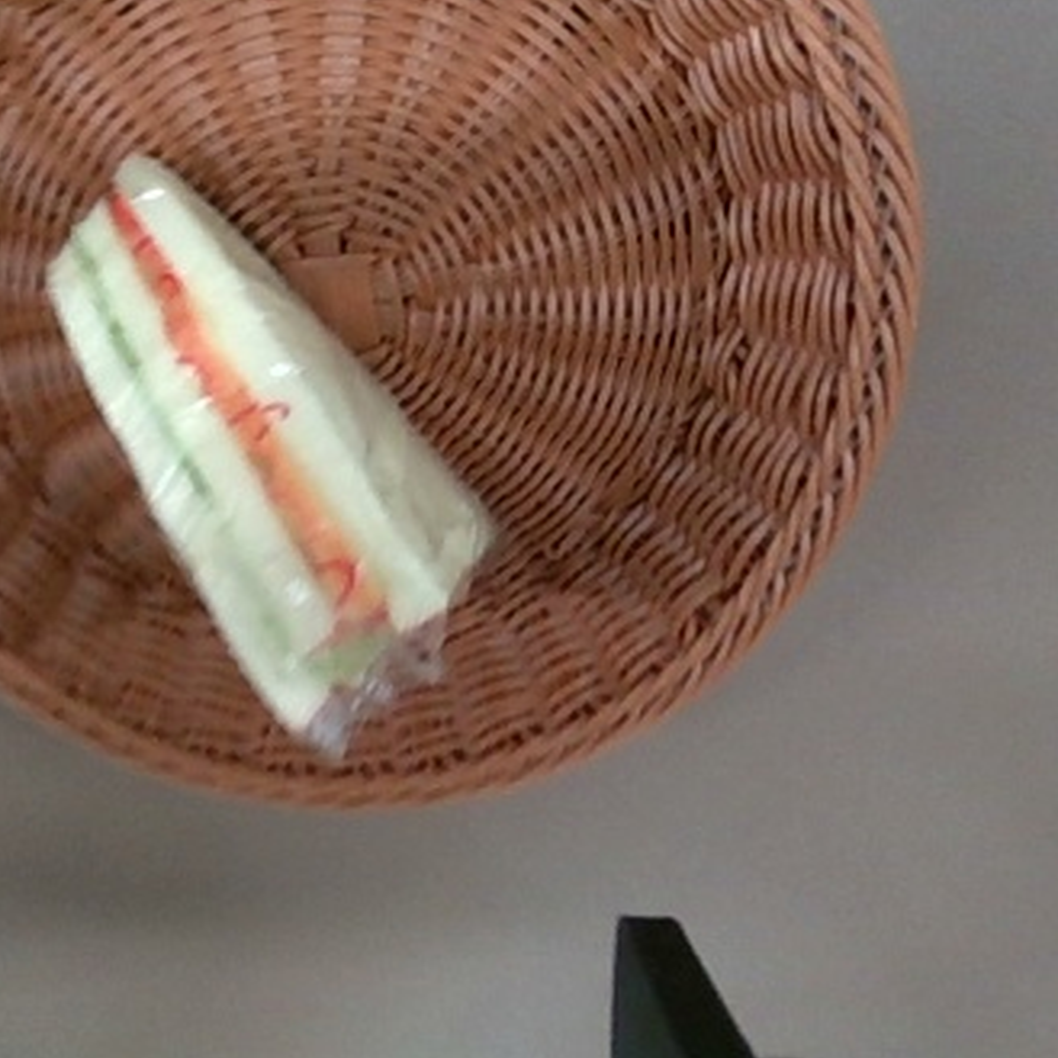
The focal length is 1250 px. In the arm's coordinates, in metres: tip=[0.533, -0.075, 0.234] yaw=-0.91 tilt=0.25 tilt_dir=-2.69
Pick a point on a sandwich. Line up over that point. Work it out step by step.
Sandwich: pixel (265, 480)
Where the gripper would land: (320, 544)
Gap right in the picture ≈ -0.014 m
Gap up in the picture ≈ 0.010 m
Picture right, in the arm's axes = (cos(yaw), sin(yaw)) = (cos(-0.91), sin(-0.91)) = (0.614, -0.790)
Picture up, in the arm's axes = (-sin(yaw), cos(yaw)) = (0.790, 0.614)
Move = gap right * picture right + gap up * picture up = -0.014 * (0.614, -0.790) + 0.010 * (0.790, 0.614) = (-0.001, 0.017) m
Target = tip + move = (0.533, -0.075) + (-0.001, 0.017) = (0.532, -0.058) m
Distance to move = sqrt((-0.001)^2 + 0.017^2) = 0.017 m
Already lined up (within 0.02 m)? 0.017 < 0.02, so yes
